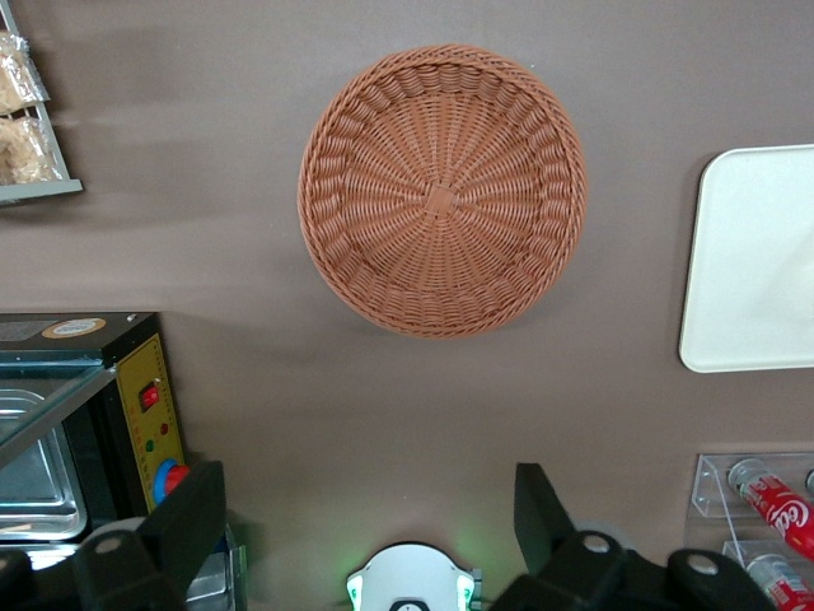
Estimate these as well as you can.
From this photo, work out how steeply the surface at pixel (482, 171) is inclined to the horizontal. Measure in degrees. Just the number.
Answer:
2
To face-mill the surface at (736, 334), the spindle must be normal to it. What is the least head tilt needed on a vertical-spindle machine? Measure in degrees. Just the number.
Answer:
1
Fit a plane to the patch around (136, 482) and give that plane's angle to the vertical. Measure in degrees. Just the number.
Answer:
13
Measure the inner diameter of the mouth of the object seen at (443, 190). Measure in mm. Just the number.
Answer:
275
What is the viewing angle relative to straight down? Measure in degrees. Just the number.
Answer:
18
